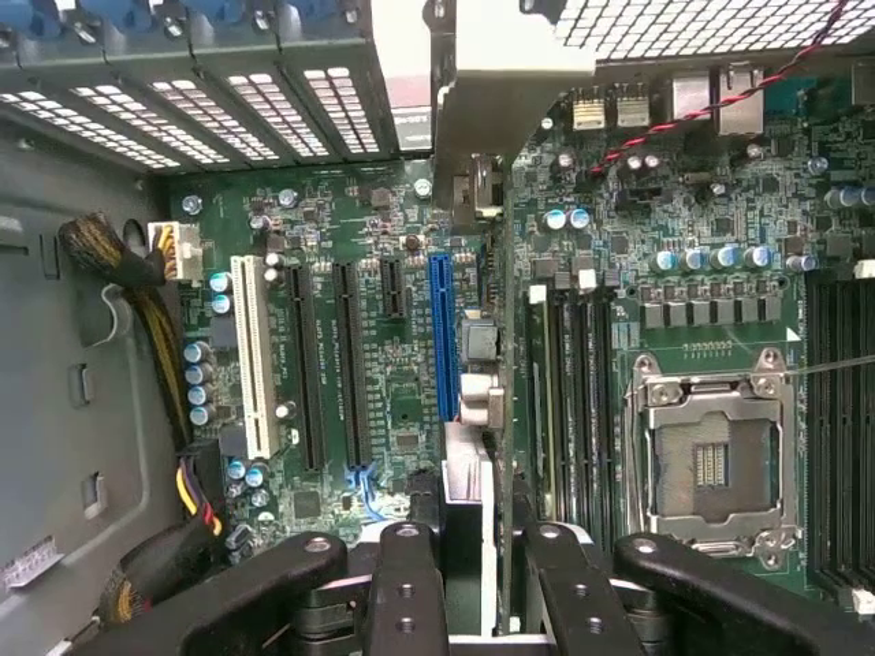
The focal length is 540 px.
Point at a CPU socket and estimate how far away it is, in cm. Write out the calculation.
Position in the image: (718, 461)
Endpoints: (644, 465), (795, 457)
Size in the image = √((795 − 644)² + (465 − 457)²) = 151 px
Physical size ≈ 6.9 cm
Distance = focal length × physical size / size in the image = 540 × 6.9 / 151 = 24.7 cm
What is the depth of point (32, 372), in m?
0.158
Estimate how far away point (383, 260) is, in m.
0.223
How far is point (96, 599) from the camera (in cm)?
17.8
